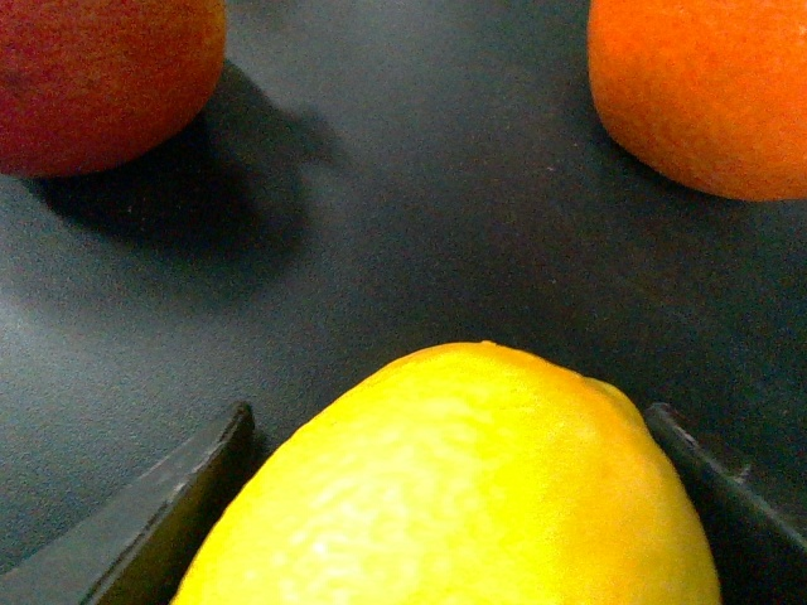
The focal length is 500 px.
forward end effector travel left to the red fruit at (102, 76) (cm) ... 2
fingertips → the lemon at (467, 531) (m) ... 0.05
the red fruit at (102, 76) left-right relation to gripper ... left
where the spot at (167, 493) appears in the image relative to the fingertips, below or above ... below
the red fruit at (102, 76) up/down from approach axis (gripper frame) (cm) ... up by 6
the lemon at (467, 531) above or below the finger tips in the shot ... below
